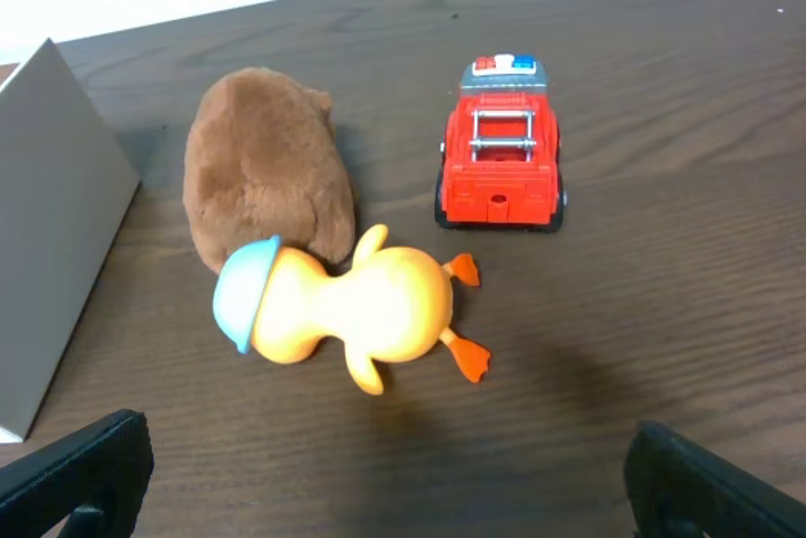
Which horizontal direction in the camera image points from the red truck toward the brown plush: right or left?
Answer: left
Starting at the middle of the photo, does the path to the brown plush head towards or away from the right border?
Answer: away from
